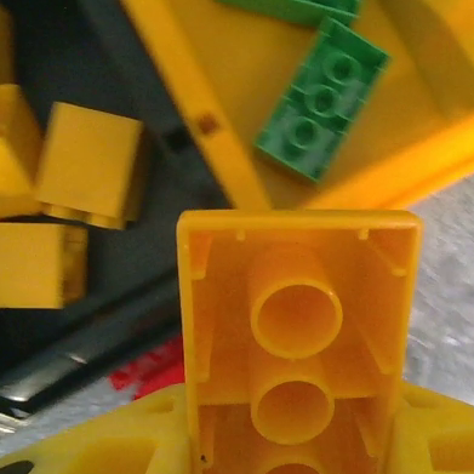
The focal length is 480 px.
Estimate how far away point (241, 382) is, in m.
0.076
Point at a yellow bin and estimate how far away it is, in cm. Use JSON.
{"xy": [458, 9], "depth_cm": 18.0}
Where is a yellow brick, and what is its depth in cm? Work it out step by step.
Pixel: (6, 263)
Edges: (14, 306), (15, 223)
Apparent span = √((15 − 14)² + (306 − 223)²) = 83 px
Real span ≈ 3.1 cm
Depth = focal length × real span ÷ apparent span = 480 × 3.1 ÷ 83 = 17.9 cm
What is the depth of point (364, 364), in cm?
8.0
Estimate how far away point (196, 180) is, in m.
0.139
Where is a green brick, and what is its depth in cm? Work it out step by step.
Pixel: (304, 132)
Edges: (286, 165), (359, 37)
Apparent span = √((359 − 286)² + (165 − 37)²) = 147 px
Real span ≈ 6.2 cm
Depth = focal length × real span ÷ apparent span = 480 × 6.2 ÷ 147 = 20.2 cm
